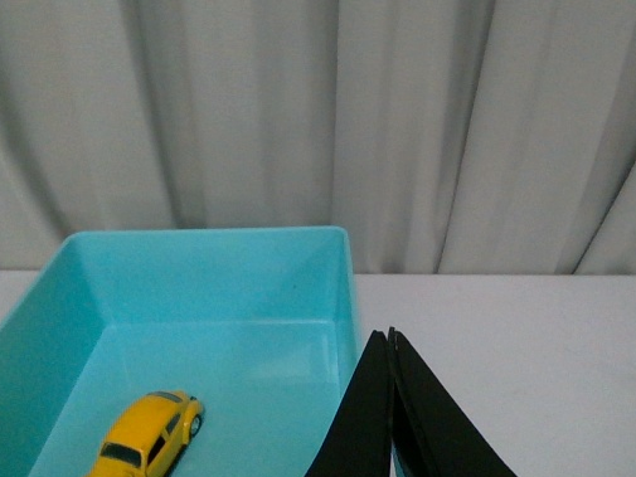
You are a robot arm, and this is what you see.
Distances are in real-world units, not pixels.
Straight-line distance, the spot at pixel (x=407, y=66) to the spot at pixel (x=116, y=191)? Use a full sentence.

Taking depth into account, the spot at pixel (x=407, y=66) and the spot at pixel (x=116, y=191) are 29.8 cm apart.

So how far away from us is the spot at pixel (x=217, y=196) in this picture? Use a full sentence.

The z-distance from the camera to the spot at pixel (x=217, y=196) is 49.6 cm.

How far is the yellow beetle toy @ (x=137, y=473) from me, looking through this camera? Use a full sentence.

The estimated depth of the yellow beetle toy @ (x=137, y=473) from the camera is 31.9 cm.

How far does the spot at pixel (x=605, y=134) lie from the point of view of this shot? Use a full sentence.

The distance from the camera to the spot at pixel (x=605, y=134) is 44.7 cm.

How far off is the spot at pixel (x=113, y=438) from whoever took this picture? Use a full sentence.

The distance from the camera to the spot at pixel (x=113, y=438) is 32.8 cm.

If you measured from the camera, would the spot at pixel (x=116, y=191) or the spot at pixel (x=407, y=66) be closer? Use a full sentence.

Of the spot at pixel (x=116, y=191) and the spot at pixel (x=407, y=66), nearest the camera position is the spot at pixel (x=407, y=66).

